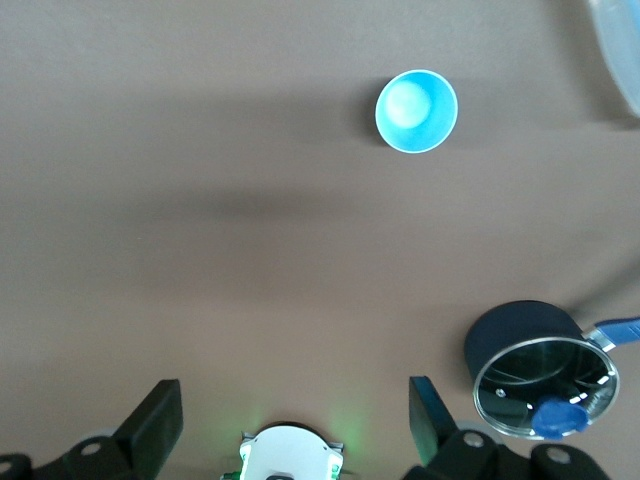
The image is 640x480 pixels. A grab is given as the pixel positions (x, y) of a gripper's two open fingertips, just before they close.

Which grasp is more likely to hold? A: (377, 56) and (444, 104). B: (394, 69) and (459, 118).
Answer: B

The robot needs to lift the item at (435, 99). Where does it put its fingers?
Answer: [[383, 141], [448, 78]]

